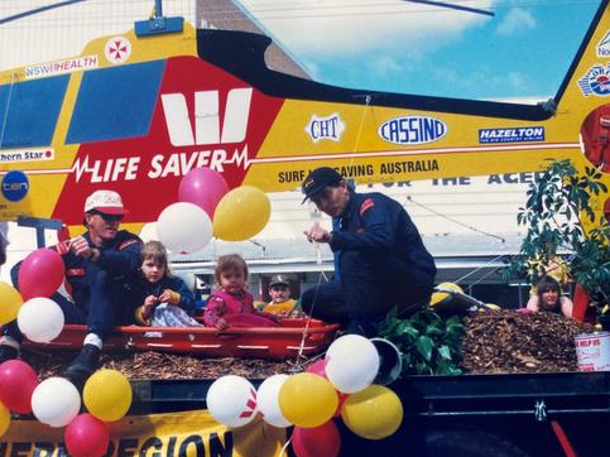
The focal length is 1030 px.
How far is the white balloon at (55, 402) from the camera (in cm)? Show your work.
Endpoints: (55, 376), (55, 427)
True size: about 25.3 cm
Apparent size = 427 - 376 = 51 px
Distance = focal length * true size / apparent size = 1030 * 25.3 / 51 = 511.0 cm
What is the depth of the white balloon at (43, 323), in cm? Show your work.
Endpoints: (16, 320), (64, 320)
True size: about 24.6 cm
Apparent size = 64 - 16 = 48 px
Distance = focal length * true size / apparent size = 1030 * 24.6 / 48 = 527.9 cm
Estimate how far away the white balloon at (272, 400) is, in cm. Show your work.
Endpoints: (274, 374), (276, 427)
True size: about 24.5 cm
Apparent size = sqrt((276 - 274)^2 + (427 - 374)^2) = 53 px
Distance = focal length * true size / apparent size = 1030 * 24.5 / 53 = 476.1 cm
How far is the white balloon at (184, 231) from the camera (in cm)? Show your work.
Endpoints: (155, 229), (213, 229)
True size: about 29.0 cm
Apparent size = 213 - 155 = 58 px
Distance = focal length * true size / apparent size = 1030 * 29.0 / 58 = 515.0 cm
